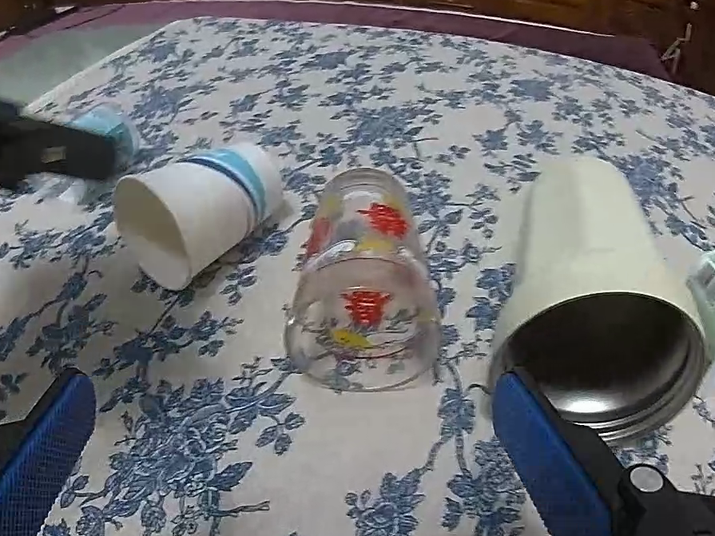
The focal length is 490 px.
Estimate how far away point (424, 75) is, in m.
0.492
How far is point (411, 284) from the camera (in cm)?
19.3
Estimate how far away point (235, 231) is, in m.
0.276
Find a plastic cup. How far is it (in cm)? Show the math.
Pixel: (365, 306)
Edges: (362, 168), (362, 390)
Span in the image = 390 - 168 = 222 px
True span: about 11.5 cm
Depth = focal length * true span / span in the image = 490 * 11.5 / 222 = 25.4 cm
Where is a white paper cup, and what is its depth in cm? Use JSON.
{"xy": [178, 216], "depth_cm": 24.5}
